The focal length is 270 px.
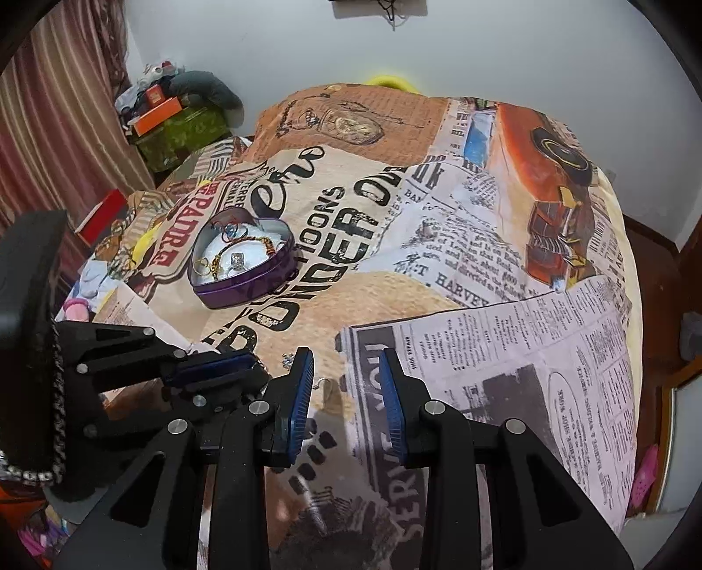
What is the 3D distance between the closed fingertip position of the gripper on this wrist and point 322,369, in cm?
3.0

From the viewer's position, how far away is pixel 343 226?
0.843 feet

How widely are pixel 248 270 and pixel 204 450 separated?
0.544 feet

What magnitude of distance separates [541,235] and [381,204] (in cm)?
22.9

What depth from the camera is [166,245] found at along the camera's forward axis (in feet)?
0.860

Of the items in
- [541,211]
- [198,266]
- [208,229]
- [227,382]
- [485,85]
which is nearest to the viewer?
[227,382]

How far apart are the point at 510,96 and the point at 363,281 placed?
128.0cm

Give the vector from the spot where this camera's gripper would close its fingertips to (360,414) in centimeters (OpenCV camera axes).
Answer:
(0.9, 3.1, 0.8)

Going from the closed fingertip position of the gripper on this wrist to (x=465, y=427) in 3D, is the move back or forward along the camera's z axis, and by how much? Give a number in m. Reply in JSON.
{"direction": "back", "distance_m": 0.062}

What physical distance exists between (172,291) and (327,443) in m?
0.211

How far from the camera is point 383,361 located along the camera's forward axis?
0.374ft

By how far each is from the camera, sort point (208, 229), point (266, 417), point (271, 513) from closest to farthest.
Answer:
point (266, 417) < point (271, 513) < point (208, 229)

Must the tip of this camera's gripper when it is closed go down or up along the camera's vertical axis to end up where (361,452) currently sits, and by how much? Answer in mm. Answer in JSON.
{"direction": "down", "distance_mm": 47}

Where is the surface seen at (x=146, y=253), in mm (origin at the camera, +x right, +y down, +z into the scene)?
(-252, -47, 281)

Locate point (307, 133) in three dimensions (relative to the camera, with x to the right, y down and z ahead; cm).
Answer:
(-6.4, -28.7, 43.7)

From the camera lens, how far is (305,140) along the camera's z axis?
394 mm

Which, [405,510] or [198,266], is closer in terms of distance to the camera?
[405,510]

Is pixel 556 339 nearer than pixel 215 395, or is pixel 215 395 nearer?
pixel 215 395

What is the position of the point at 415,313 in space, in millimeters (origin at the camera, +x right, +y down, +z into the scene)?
(50, 16, 179)

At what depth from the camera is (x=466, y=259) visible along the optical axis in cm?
20.7

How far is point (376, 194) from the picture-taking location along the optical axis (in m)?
0.271

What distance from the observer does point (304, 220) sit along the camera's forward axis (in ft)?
0.890

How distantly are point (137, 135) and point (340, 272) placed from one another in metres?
1.680

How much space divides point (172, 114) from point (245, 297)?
1472 millimetres

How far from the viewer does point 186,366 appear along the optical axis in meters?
0.128

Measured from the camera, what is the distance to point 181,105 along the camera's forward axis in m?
1.026

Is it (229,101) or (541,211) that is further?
(229,101)
